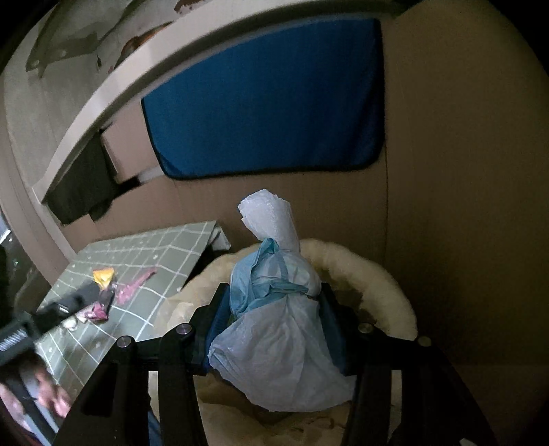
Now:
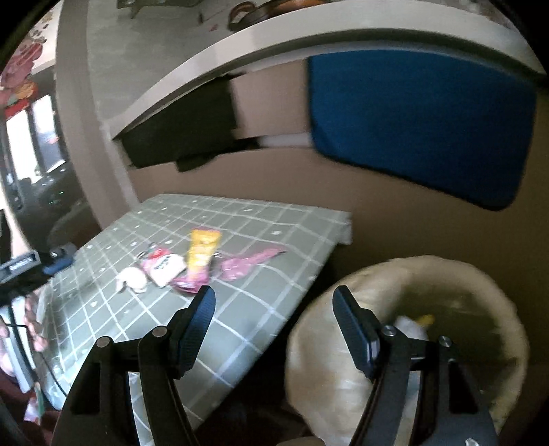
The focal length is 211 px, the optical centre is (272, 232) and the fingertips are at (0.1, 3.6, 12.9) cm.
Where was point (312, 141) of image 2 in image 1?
[163, 169]
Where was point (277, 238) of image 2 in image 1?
[155, 262]
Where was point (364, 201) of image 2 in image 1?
[224, 205]
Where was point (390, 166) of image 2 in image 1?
[225, 168]
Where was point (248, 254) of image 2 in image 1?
[134, 281]
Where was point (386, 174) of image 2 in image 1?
[227, 176]
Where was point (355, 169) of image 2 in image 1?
[204, 181]
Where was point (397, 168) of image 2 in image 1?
[233, 167]
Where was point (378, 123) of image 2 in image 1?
[203, 134]
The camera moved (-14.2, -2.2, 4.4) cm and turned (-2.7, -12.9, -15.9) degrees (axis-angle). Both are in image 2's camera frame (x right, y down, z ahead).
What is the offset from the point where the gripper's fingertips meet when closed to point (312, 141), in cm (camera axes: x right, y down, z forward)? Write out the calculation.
In image 1: (163, 169)
Lens distortion: too large to triangulate
Estimated depth ≈ 31.1 cm
Right of the camera ≈ 6.4 cm
Down from the camera ≈ -14.4 cm
Offset = (right, down, depth) - fingertips = (6.4, -14.4, 31.1) - (0.1, 3.6, 12.9) = (6.3, -18.0, 18.2) cm
If I closed now, would that point be between the fingertips? no
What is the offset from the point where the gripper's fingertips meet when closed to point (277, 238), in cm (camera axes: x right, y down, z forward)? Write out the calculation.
In image 1: (155, 262)
Lens distortion: too large to triangulate
Estimated depth ≈ 32.8 cm
Right of the camera = (x - centre x) · depth / focal length = (277 - 272) · 32.8 / 211 = 0.8 cm
Down from the camera = (y - centre y) · depth / focal length = (238 - 232) · 32.8 / 211 = 0.9 cm
Offset = (right, down, depth) - fingertips = (0.8, 0.9, 32.8) - (0.1, 3.6, 12.9) = (0.7, -2.7, 19.9) cm
If I closed now, would that point be between the fingertips? no
